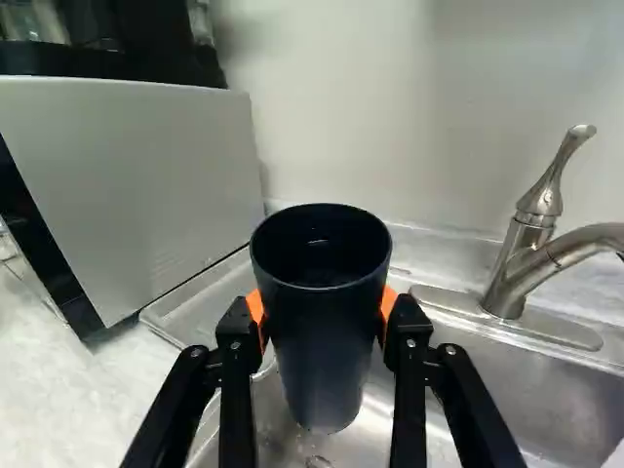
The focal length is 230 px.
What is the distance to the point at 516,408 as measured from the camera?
350 mm

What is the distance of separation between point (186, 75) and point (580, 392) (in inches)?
29.32

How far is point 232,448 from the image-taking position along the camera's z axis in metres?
0.08

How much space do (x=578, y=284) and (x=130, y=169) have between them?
2.252 ft

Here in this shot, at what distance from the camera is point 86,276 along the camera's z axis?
277mm

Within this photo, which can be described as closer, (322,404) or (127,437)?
(322,404)

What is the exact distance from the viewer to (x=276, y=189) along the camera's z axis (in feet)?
1.95

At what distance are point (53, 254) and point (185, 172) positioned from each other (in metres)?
0.19

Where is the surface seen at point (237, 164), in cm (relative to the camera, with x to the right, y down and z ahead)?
(-16.1, -15.1, 45.1)

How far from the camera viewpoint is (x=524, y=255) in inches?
11.38

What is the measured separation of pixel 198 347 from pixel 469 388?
131 millimetres

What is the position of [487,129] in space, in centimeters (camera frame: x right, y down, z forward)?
(26.4, -17.8, 36.1)

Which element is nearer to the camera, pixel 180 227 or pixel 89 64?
pixel 89 64

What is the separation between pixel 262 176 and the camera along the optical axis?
0.60 metres

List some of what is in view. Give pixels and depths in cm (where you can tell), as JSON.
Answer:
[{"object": "sink", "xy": [546, 380], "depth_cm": 31.9}, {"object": "dark cup", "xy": [324, 340]}, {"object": "shallow metal tray", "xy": [189, 309], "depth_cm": 38.4}]

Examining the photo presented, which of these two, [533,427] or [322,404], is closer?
[322,404]

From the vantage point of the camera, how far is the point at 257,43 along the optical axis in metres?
0.46

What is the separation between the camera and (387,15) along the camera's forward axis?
35.7 centimetres
